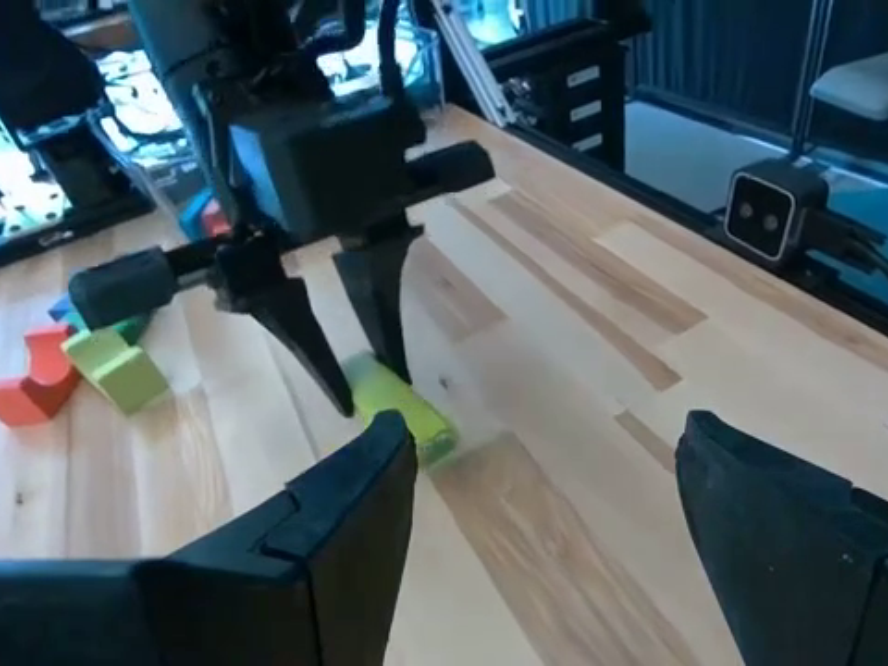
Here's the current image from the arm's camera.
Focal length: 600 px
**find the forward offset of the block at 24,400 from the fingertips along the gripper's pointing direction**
Approx. 21.7 cm.

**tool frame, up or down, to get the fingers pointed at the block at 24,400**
It's down in the gripper's frame.

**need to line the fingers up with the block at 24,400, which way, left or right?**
Going by the photo, left.

